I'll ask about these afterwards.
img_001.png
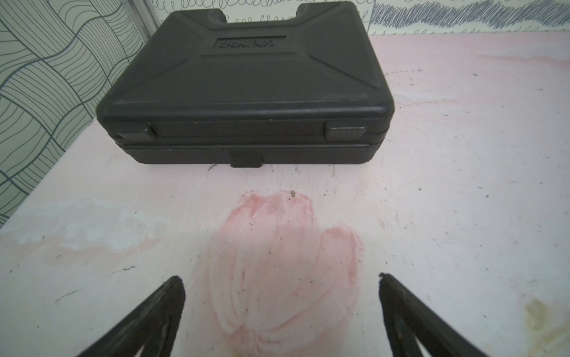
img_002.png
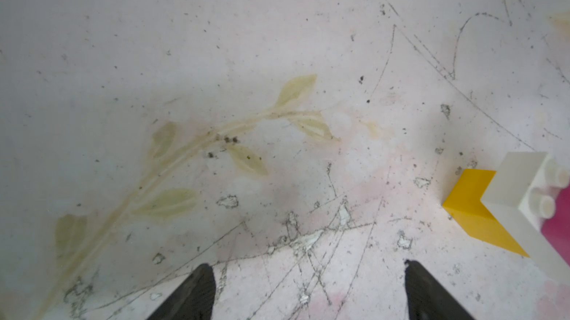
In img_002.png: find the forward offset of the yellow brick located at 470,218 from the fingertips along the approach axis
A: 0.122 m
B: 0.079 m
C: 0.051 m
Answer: C
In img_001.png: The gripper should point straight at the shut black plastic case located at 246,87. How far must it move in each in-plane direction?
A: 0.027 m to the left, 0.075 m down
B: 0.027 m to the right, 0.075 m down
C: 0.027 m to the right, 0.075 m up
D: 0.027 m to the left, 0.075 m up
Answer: D
